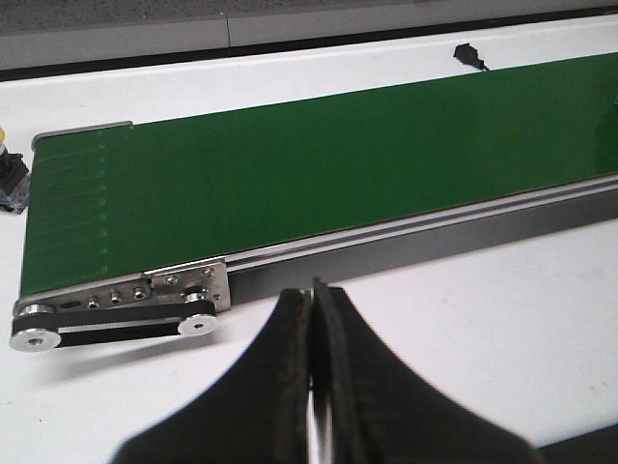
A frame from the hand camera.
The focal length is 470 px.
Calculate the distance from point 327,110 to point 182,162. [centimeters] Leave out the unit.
13.9
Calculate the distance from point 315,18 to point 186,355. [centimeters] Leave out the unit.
43.1
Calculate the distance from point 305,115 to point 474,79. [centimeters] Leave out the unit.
17.6
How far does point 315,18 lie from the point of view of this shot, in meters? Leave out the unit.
0.594
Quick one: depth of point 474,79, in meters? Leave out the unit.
0.470
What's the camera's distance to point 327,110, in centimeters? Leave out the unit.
43.3
